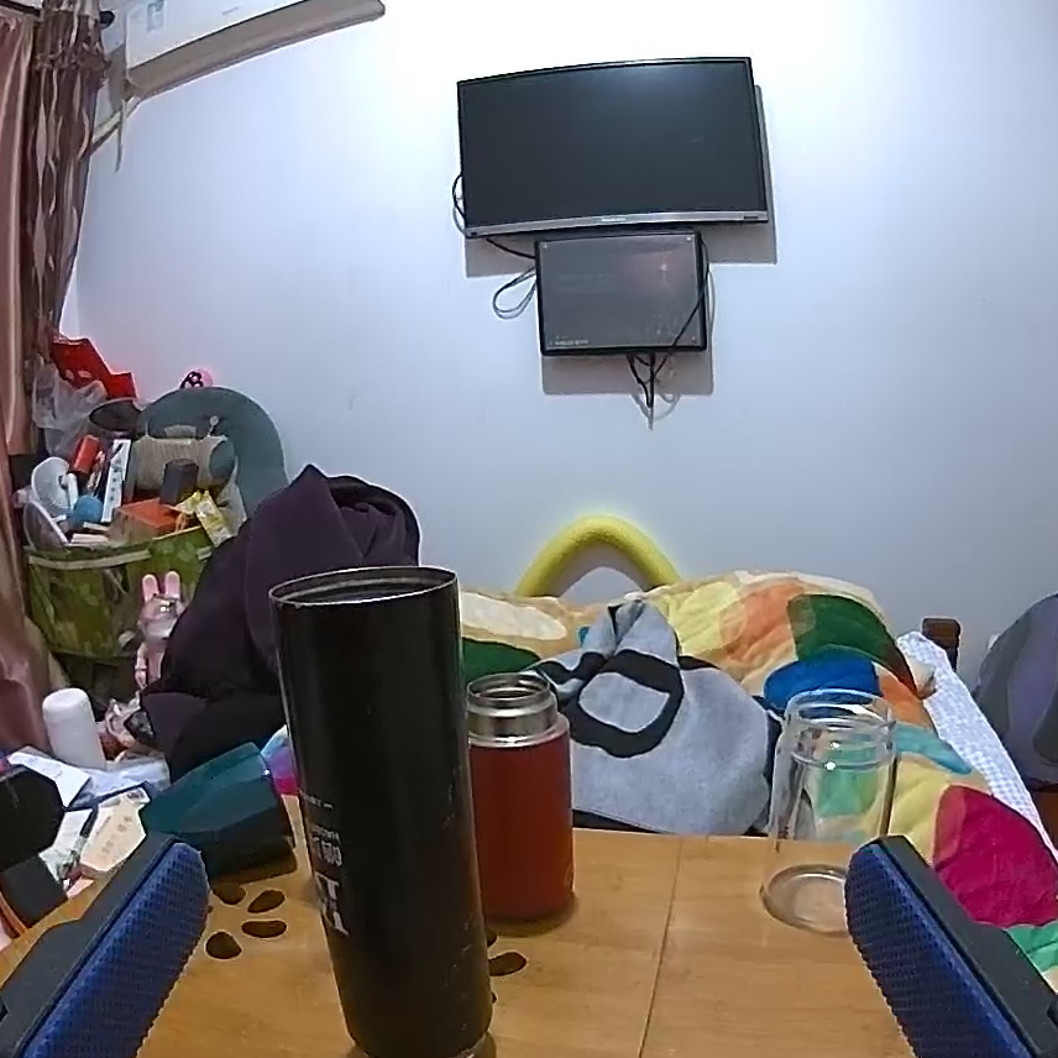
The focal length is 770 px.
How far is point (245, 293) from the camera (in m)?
1.94
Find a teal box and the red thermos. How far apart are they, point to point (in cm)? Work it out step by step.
Teal box: pixel (221, 792), depth ≈ 43.5 cm
Red thermos: pixel (519, 800), depth ≈ 38.0 cm
Gap across the image ≈ 18.2 cm
Depth gap = 43.5 - 38.0 = 5.5 cm
Total distance = √(gap across the image² + depth gap²) = √(18.2² + 5.5²) = 19.0 cm
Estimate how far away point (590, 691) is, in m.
0.73
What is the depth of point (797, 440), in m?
1.74
